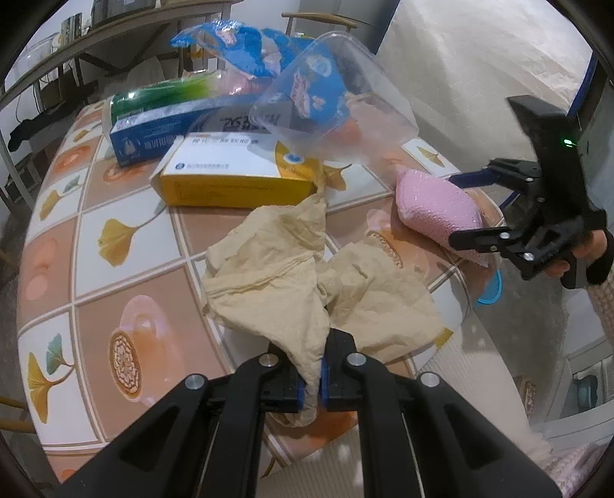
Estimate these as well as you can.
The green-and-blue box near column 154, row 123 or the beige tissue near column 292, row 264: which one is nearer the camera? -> The beige tissue.
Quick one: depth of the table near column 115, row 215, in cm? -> 16 centimetres.
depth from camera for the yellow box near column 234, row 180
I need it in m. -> 0.16 metres.
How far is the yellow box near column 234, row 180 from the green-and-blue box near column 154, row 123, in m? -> 0.14 metres.
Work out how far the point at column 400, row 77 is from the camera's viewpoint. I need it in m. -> 1.28 metres.
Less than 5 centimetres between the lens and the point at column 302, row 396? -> No.
